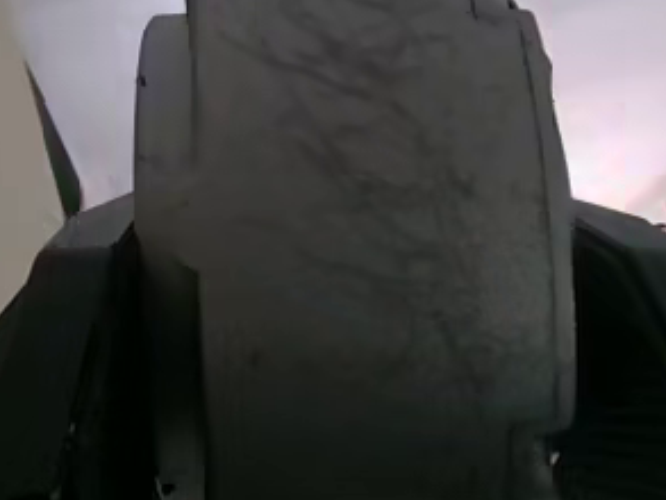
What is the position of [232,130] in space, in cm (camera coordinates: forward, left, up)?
(7.4, 0.8, 1.0)

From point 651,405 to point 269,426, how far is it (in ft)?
0.095

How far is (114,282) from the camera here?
2.95 inches

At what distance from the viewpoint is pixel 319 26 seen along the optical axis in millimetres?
78

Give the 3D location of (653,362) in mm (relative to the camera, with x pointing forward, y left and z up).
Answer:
(71, -24, -8)

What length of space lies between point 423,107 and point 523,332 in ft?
0.066

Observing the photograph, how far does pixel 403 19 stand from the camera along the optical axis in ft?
0.259

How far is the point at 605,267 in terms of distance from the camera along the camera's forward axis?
0.254ft

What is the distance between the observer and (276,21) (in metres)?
0.078

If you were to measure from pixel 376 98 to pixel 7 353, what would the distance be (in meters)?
0.036

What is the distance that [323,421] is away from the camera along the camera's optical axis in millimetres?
72

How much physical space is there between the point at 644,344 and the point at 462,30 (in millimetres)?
30

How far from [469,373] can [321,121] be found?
2.3 centimetres

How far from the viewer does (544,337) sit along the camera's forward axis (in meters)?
0.073

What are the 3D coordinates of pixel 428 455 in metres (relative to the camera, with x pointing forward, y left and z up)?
(0.073, -0.007, -0.016)

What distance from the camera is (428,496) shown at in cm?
7.3

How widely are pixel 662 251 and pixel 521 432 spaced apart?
0.78 inches

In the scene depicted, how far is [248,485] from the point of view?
7.2cm
